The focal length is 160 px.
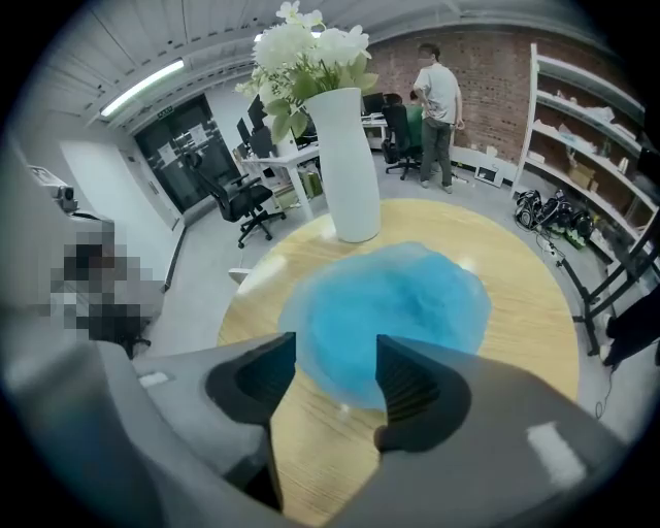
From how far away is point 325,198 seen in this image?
6.596 feet

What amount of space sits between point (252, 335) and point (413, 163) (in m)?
2.798

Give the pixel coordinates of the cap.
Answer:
[397, 304]

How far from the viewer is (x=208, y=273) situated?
1.478 m

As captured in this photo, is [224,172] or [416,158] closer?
[416,158]

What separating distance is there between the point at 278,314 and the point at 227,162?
178.53 inches

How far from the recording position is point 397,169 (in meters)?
2.319

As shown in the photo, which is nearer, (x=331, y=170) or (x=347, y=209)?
(x=331, y=170)

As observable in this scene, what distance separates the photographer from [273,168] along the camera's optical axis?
178.4 cm

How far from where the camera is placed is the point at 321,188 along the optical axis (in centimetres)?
213.4

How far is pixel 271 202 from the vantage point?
2.312 meters

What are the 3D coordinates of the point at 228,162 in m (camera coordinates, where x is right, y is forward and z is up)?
(-2.626, 3.063, 2.360)

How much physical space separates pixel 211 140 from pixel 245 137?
6.608 ft

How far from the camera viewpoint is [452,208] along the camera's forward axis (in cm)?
29.0

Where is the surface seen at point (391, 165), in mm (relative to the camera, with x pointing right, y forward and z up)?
(1052, 2510, 1683)

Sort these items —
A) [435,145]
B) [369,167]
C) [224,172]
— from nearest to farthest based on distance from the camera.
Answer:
[369,167] → [435,145] → [224,172]

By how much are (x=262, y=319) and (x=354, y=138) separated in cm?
28.4

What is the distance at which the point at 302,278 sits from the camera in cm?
25.5
